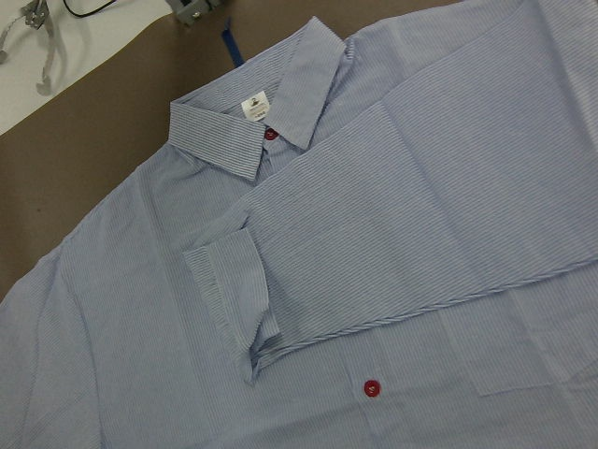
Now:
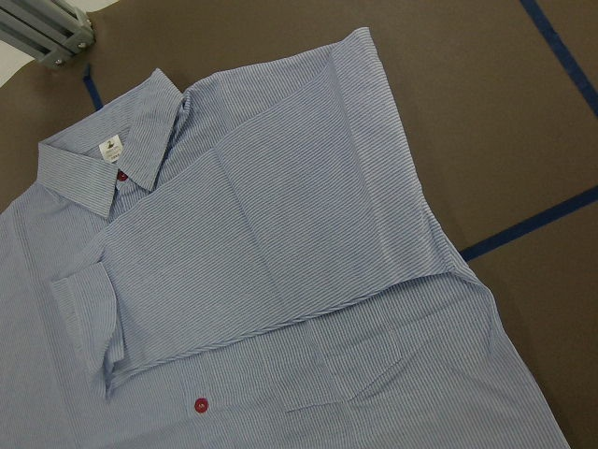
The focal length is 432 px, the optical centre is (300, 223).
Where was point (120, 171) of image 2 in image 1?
[268, 129]
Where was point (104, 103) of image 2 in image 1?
[246, 58]
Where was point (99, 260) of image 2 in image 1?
[243, 226]
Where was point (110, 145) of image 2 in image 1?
[255, 102]
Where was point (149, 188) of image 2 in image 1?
[304, 147]
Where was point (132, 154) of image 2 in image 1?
[282, 111]
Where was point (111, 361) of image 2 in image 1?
[264, 337]
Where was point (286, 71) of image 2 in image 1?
[468, 14]
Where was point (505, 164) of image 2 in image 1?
out of view
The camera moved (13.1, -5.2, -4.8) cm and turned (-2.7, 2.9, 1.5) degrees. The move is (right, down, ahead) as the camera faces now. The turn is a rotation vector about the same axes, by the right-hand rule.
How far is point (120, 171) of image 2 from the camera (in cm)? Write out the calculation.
In image 1: (268, 129)
Lens distortion: small
Corrected for the turn = (268, 129) rotated by (2.7, -2.9, -1.5) degrees = (243, 108)
Disparity in x = 243 - 120 = 123 px
Pixels from centre = 243 - 300 = -57 px
Depth = (focal length * move right - pixels from centre * move ahead) / disparity = (432 * 13.1 - (-57) * (-4.8)) / 123 = (5659.2 - 273.6) / 123 = 5385.6 / 123 = 43.8 cm
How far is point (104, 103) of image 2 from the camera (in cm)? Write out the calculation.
In image 1: (246, 58)
Lens distortion: small
Corrected for the turn = (246, 58) rotated by (2.7, -2.9, -1.5) degrees = (218, 35)
Disparity in x = 218 - 104 = 114 px
Pixels from centre = 218 - 300 = -82 px
Depth = (focal length * move right - pixels from centre * move ahead) / disparity = (432 * 13.1 - (-82) * (-4.8)) / 114 = (5659.2 - 393.6) / 114 = 5265.6 / 114 = 46.2 cm
